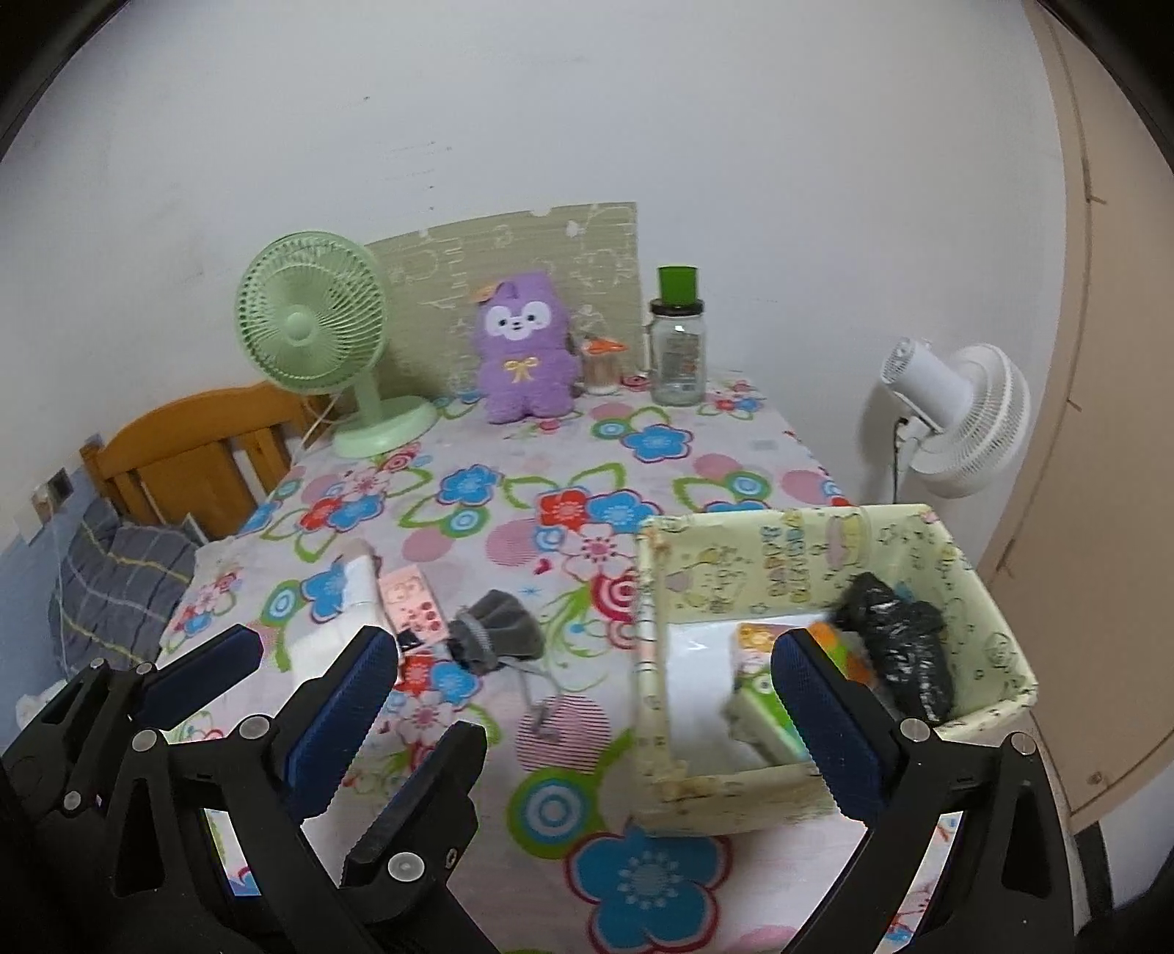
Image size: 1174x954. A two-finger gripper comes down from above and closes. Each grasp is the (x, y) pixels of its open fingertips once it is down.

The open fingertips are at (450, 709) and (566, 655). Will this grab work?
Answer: No

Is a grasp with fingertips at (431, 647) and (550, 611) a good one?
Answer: Yes

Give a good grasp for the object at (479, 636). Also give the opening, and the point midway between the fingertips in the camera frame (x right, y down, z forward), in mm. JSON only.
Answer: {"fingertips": [[438, 666], [552, 626]], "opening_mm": 84, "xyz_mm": [-60, 98, 295]}

